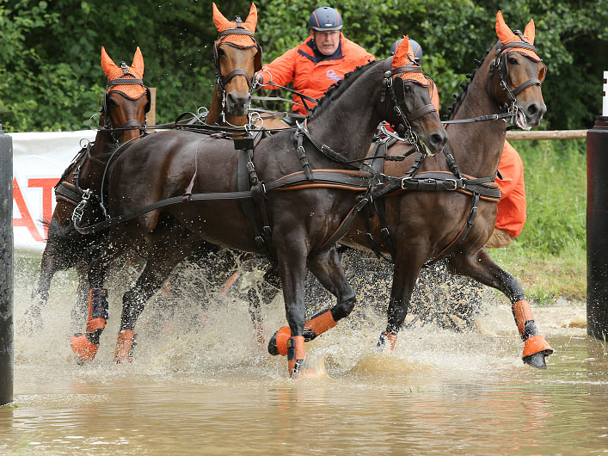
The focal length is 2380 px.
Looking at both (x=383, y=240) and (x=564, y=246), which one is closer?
(x=383, y=240)

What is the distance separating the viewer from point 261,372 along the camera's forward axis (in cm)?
1517

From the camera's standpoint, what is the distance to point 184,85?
3253cm

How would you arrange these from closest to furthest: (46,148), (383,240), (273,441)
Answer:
1. (273,441)
2. (383,240)
3. (46,148)

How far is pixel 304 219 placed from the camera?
47.3ft

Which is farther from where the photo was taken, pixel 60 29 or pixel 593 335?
pixel 60 29

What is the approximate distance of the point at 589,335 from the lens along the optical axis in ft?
59.1

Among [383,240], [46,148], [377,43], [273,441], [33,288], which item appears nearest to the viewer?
[273,441]

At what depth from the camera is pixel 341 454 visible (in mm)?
10151

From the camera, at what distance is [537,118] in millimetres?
14984

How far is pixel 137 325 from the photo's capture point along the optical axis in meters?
17.6

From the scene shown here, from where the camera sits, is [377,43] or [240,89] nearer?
[240,89]

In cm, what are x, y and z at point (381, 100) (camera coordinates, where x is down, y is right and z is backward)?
(-76, 46, -1418)

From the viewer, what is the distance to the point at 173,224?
55.0 ft

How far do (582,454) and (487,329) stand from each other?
8762mm

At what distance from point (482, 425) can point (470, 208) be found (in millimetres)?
3901

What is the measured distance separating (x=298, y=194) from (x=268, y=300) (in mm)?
3374

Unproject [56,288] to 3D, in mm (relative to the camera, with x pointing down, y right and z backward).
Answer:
(545, -2225, -21434)

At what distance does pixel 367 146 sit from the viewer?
47.8ft

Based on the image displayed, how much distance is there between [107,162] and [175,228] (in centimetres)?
69

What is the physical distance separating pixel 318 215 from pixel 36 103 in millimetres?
15417

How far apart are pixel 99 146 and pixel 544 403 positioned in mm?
5486

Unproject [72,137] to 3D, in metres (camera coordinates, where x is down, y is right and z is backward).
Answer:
(-0.86, -2.18, -22.49)
